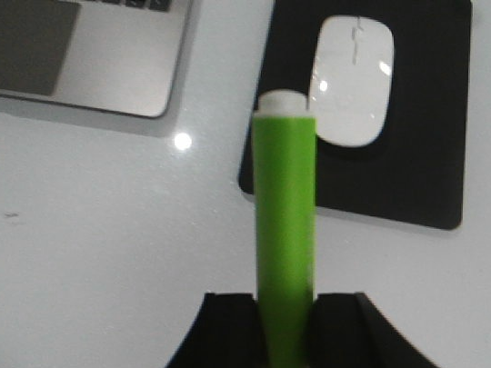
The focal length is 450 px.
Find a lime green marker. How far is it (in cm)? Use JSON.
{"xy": [284, 126], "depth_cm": 9.5}
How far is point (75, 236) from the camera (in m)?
0.31
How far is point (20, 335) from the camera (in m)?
0.29
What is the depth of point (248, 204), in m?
0.32
